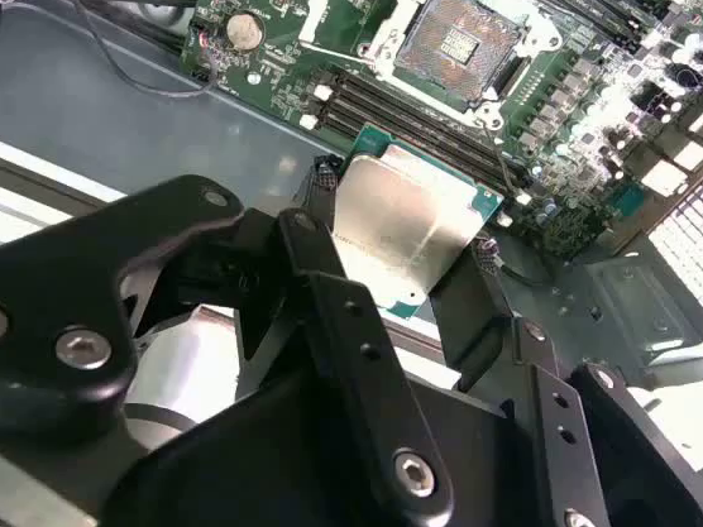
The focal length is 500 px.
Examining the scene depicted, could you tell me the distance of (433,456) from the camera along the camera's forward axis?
6.8cm

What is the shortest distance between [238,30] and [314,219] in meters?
0.211

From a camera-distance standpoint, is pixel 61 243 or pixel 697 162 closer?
pixel 61 243

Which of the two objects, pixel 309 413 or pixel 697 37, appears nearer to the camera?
pixel 309 413

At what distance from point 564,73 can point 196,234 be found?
272 millimetres

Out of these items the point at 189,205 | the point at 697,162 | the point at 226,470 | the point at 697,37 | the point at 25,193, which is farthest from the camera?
the point at 697,162

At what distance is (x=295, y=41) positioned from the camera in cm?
29.0

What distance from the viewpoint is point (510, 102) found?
30.6cm

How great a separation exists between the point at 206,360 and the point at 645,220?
0.350 metres

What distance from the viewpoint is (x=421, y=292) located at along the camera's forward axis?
0.524 feet

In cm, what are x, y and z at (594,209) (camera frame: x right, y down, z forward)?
(17.1, -3.8, 34.8)

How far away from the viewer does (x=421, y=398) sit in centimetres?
8.7

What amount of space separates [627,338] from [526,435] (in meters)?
0.219

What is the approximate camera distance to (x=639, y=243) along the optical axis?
320mm

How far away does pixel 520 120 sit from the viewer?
312 mm

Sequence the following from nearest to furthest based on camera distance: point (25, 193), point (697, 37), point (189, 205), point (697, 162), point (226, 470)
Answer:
point (226, 470) → point (189, 205) → point (25, 193) → point (697, 37) → point (697, 162)

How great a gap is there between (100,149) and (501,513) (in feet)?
0.703

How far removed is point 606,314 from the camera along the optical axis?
289mm

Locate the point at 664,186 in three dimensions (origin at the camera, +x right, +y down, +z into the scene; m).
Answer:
(0.193, -0.048, 0.303)

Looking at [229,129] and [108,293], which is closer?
[108,293]

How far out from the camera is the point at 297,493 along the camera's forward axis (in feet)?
0.212

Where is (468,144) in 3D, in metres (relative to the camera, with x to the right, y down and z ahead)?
(0.076, -0.077, 0.322)

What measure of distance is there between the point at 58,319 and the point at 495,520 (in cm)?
6.6
